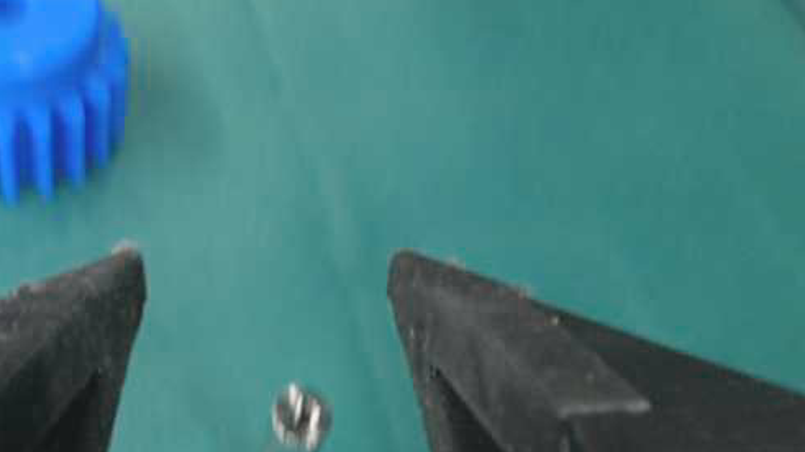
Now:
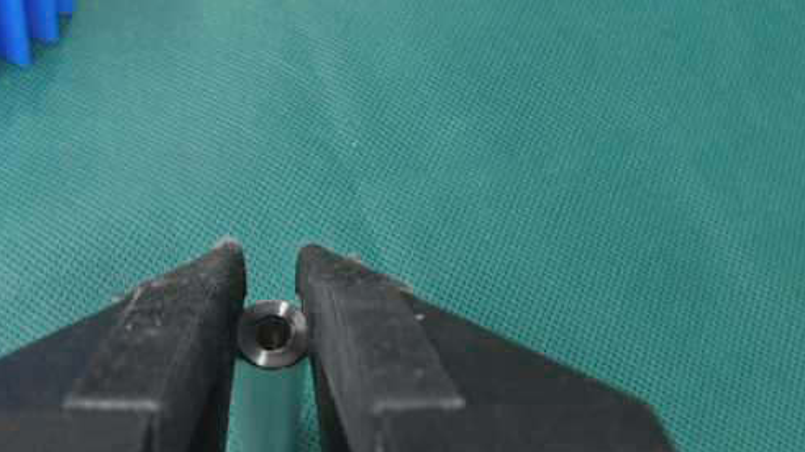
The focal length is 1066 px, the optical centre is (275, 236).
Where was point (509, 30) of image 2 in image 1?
[486, 163]
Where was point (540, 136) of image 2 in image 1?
[508, 255]
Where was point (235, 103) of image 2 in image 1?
[253, 219]
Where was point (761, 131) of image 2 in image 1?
[698, 257]
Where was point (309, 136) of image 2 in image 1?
[313, 249]
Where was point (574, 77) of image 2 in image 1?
[540, 206]
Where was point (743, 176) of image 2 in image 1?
[681, 294]
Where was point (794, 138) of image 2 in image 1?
[726, 263]
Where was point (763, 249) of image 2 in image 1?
hidden
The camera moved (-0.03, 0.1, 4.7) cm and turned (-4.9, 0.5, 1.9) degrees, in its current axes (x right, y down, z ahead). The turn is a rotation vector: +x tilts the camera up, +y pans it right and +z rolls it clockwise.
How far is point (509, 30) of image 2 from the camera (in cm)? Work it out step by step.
In image 1: (486, 163)
Lens distortion: small
With the camera's turn undone = (486, 163) rotated by (4.9, -0.5, -1.9) degrees = (474, 64)
Parallax in x = 474 − 509 = -35 px
Pixels from centre = 474 − 275 = 199 px
Depth = (focal length × move right − pixels from centre × move ahead) / parallax = (1066 × (-0.03) − 199 × 4.7) / (-35) = (-31.98 − 935.3) / (-35) = -967.28 / (-35) = 27.6 cm
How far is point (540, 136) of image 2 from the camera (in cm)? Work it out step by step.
In image 1: (508, 255)
Lens distortion: small
With the camera's turn undone = (508, 255) rotated by (4.9, -0.5, -1.9) degrees = (498, 156)
Parallax in x = 498 − 540 = -42 px
Pixels from centre = 498 − 275 = 223 px
Depth = (focal length × move right − pixels from centre × move ahead) / parallax = (1066 × (-0.03) − 223 × 4.7) / (-42) = (-31.98 − 1048.1) / (-42) = -1080.08 / (-42) = 25.7 cm
